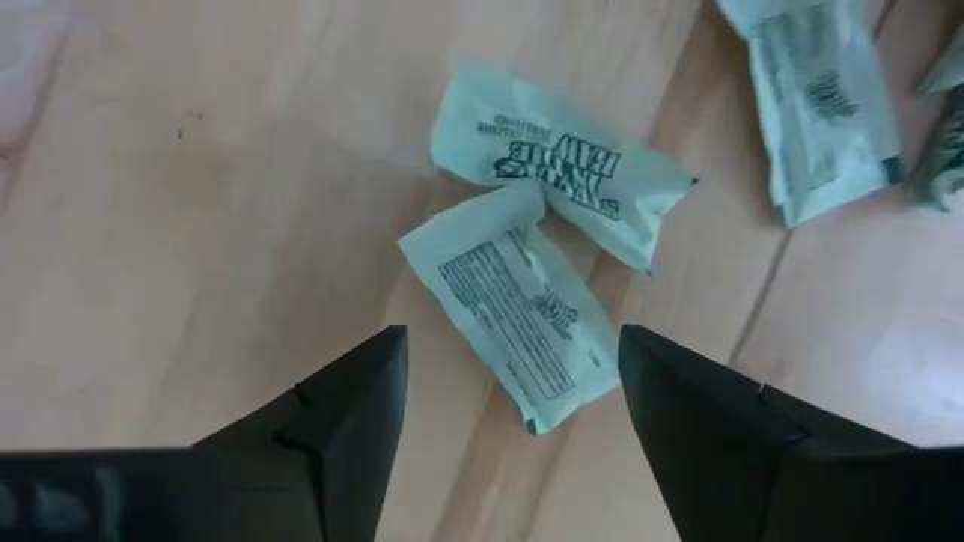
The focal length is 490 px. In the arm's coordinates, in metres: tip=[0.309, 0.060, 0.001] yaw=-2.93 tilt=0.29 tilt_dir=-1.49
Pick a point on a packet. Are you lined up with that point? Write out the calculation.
Packet: at (503, 280)
Going straight down, the gripper lands at: (522, 345)
Offset right in the picture ~ -0.004 m
Offset up in the picture ~ 0.014 m
Picture right, in the arm's axes = (cos(yaw), sin(yaw)) = (cos(-2.93), sin(-2.93)) = (-0.978, -0.210)
Picture up, in the arm's axes = (-sin(yaw), cos(yaw)) = (0.210, -0.978)
Move = offset right * picture right + offset up * picture up = -0.004 * (-0.978, -0.210) + 0.014 * (0.210, -0.978) = (0.007, -0.013) m
New position = tip + move = (0.309, 0.060) + (0.007, -0.013) = (0.316, 0.047) m
Length of the move = sqrt(0.007**2 + (-0.013)**2) = 0.015 m
Lined up (within 0.02 m)? 0.015 < 0.02, so yes
